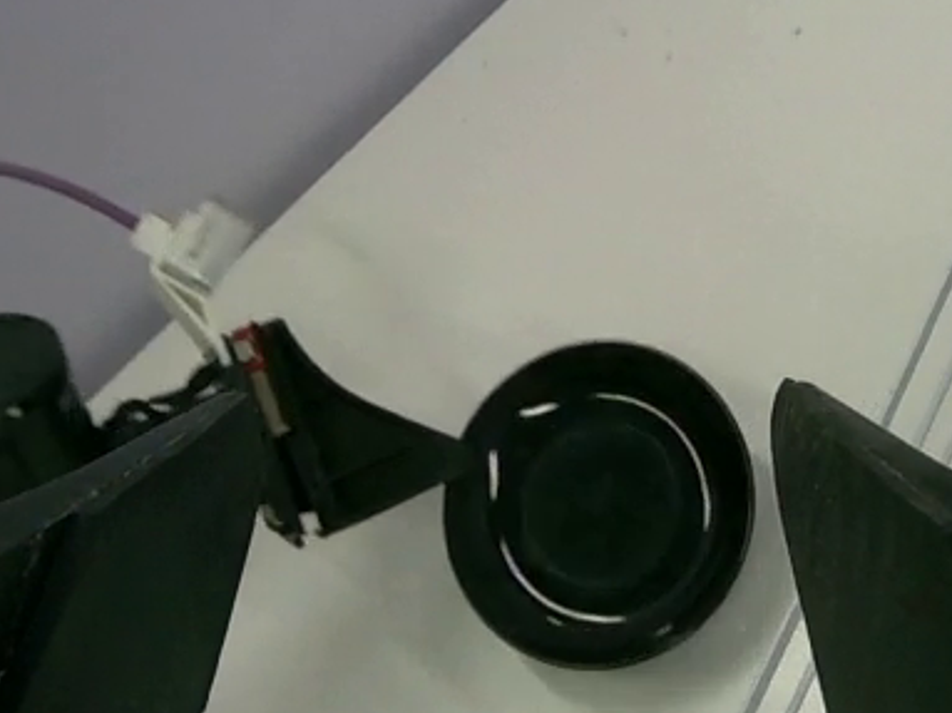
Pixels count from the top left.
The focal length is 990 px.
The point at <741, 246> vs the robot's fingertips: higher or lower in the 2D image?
Higher.

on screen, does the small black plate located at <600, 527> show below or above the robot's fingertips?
Below.

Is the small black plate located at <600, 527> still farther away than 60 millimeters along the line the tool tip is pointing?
Yes.

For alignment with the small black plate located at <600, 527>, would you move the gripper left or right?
Right.

